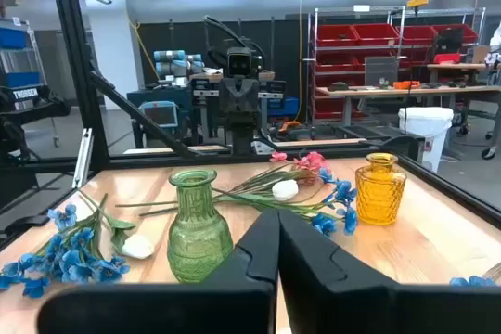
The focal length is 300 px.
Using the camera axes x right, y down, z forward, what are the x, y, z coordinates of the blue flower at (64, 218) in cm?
(-21.4, 5.7, 34.3)
